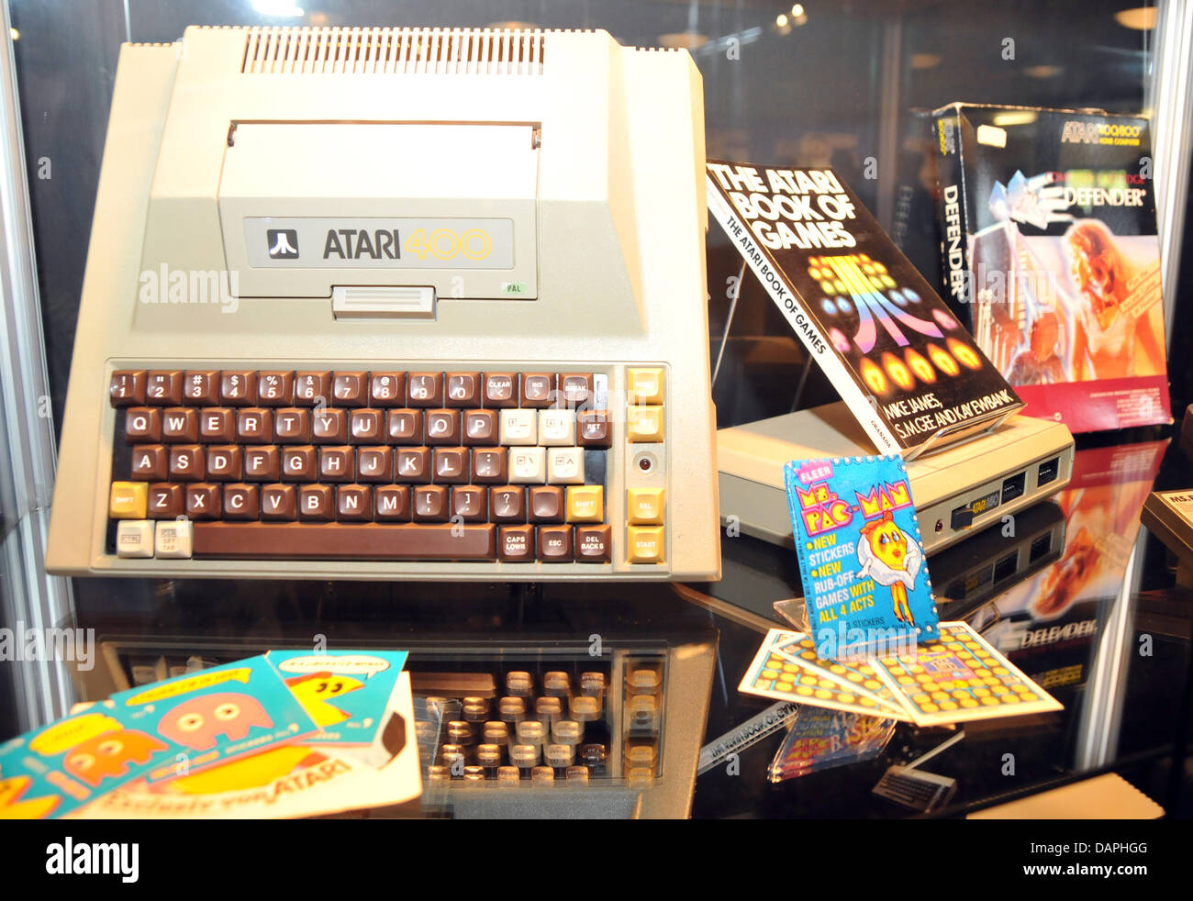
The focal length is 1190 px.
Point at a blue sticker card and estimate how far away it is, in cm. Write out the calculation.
Location: (860, 555)
Edges: (836, 457), (884, 650)
Apparent size = sqrt((884 - 836)^2 + (650 - 457)^2) = 199 px
True size ≈ 10.0 cm
Distance = focal length * true size / apparent size = 1190 * 10.0 / 199 = 59.8 cm
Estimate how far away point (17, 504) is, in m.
0.812
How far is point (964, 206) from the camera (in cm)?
91.2
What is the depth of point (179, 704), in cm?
52.2
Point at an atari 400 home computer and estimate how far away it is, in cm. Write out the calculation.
Location: (395, 314)
Edges: (75, 352), (700, 276)
Apparent size = sqrt((700 - 75)^2 + (352 - 276)^2) = 630 px
True size ≈ 33.5 cm
Distance = focal length * true size / apparent size = 1190 * 33.5 / 630 = 63.3 cm
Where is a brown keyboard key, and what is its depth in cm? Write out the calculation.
Location: (345, 540)
Edges: (195, 540), (496, 540)
Apparent size = 496 - 195 = 301 px
True size ≈ 15.6 cm
Distance = focal length * true size / apparent size = 1190 * 15.6 / 301 = 61.7 cm
